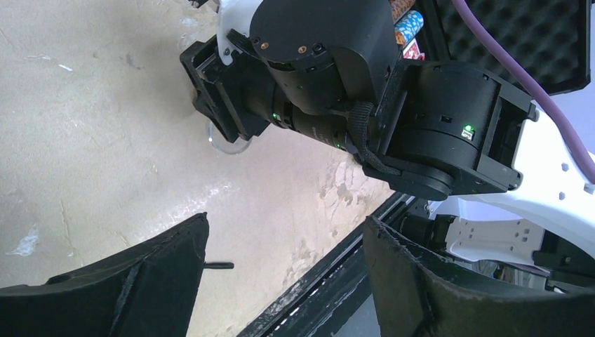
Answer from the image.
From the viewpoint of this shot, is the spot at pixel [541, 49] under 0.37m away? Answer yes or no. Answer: no
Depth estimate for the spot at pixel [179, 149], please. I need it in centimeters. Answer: About 33.9cm from the camera.
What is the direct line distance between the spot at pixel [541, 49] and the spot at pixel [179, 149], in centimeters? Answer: Straight line: 63.1cm.
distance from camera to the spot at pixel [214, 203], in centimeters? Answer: It's roughly 37.4cm from the lens.
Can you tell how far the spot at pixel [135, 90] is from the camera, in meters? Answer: It's about 0.304m away.
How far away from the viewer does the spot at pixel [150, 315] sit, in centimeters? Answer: I'd estimate 8.8cm.
